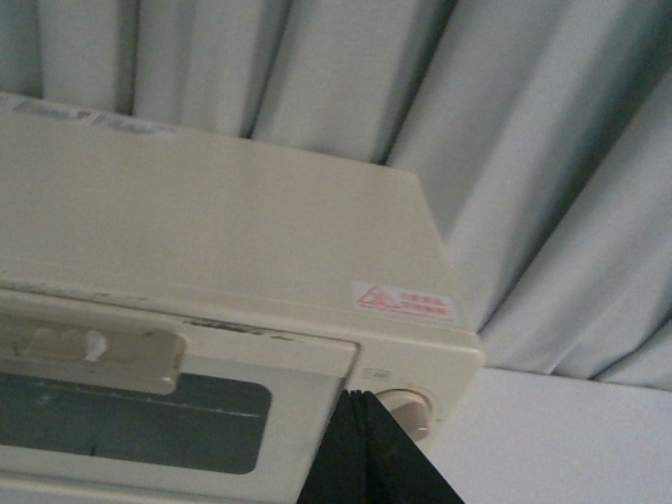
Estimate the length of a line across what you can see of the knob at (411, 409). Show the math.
Real span ≈ 2.5 cm
Edge pixels: (395, 389), (428, 430)
Span in pixels = √((428 - 395)² + (430 - 389)²) = 53 px
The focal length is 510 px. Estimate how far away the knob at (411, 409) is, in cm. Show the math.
Depth = focal length × real span / span in pixels = 510 × 2.5 / 53 = 24.1 cm
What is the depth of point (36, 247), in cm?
23.8
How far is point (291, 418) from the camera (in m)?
0.278
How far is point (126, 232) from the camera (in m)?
0.262
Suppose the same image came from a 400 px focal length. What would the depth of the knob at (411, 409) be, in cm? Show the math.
Depth = focal length × real span / span in pixels = 400 × 2.5 / 53 = 18.9 cm
